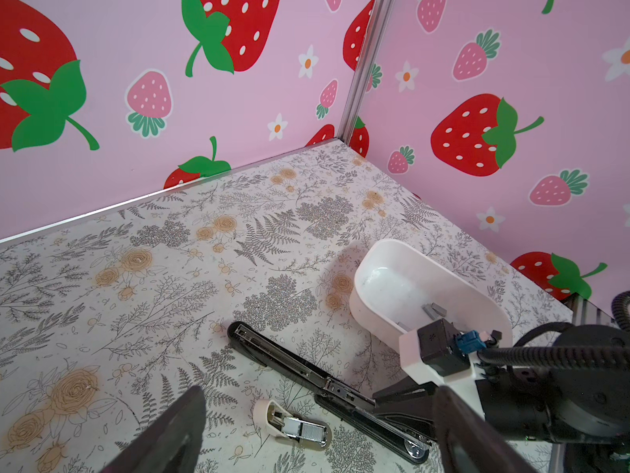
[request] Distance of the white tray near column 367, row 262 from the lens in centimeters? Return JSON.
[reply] {"value_cm": 43.1}
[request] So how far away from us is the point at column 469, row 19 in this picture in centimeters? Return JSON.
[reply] {"value_cm": 56.2}
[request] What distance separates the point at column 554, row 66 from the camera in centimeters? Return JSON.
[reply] {"value_cm": 49.6}
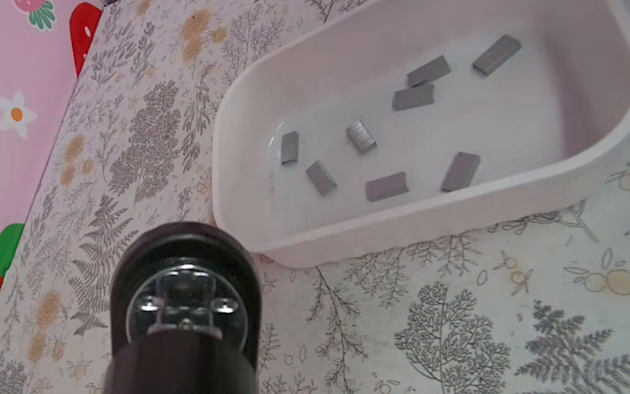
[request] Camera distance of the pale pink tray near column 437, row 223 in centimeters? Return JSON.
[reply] {"value_cm": 31.3}
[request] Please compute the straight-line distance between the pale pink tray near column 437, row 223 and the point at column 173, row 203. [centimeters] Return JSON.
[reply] {"value_cm": 26.0}
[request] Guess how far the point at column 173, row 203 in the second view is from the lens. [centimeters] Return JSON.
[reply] {"value_cm": 46.5}
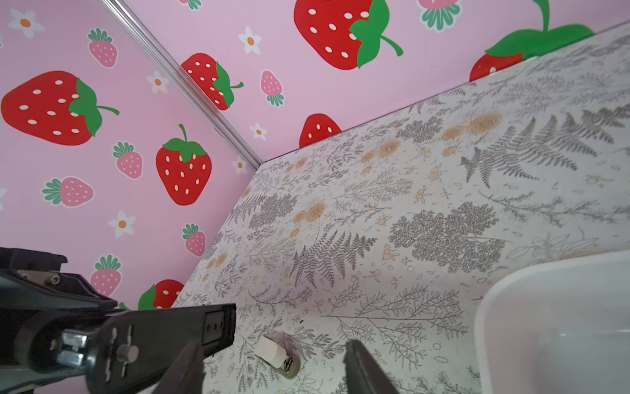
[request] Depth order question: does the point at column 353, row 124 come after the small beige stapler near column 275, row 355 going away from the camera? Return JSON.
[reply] {"value": true}
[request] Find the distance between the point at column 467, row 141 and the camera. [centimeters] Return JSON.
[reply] {"value_cm": 44.3}
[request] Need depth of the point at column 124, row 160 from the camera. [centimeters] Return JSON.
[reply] {"value_cm": 68.8}
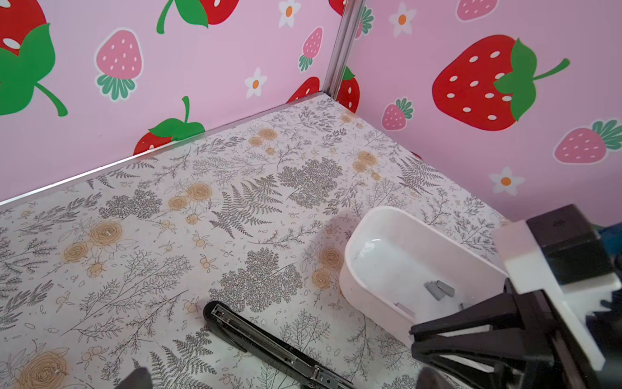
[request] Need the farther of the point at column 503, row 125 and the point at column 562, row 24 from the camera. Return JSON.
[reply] {"value": "point at column 503, row 125"}
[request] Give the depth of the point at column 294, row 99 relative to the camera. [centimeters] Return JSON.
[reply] {"value_cm": 80.7}
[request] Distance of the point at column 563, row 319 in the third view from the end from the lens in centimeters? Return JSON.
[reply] {"value_cm": 30.2}
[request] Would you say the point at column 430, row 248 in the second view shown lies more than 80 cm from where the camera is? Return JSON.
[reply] {"value": false}
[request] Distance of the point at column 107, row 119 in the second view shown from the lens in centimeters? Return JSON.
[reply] {"value_cm": 58.5}
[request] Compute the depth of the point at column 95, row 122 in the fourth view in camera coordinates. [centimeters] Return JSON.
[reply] {"value_cm": 45.5}
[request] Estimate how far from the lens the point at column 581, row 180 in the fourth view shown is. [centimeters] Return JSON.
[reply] {"value_cm": 61.2}
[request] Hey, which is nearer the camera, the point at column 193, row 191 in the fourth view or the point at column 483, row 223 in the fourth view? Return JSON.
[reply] {"value": "point at column 193, row 191 in the fourth view"}
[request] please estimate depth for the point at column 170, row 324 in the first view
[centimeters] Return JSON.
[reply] {"value_cm": 35.9}
